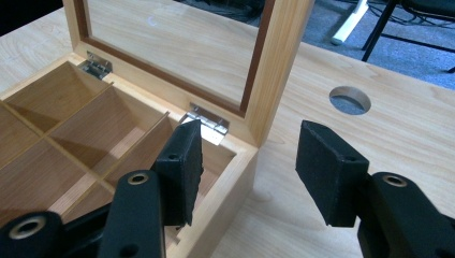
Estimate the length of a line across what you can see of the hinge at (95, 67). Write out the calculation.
True size ≈ 1.9 cm
Endpoints: (92, 75), (101, 58)
Size in pixels = √((101 - 92)² + (75 - 58)²) = 19 px
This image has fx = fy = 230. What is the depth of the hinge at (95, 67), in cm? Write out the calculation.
Depth = focal length × true size / size in pixels = 230 × 1.9 / 19 = 23.0 cm
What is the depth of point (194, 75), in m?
0.188
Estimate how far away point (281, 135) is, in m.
0.263
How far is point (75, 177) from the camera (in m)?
0.227
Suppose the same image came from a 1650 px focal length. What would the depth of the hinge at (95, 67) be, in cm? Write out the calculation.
Depth = focal length × true size / size in pixels = 1650 × 1.9 / 19 = 165.0 cm
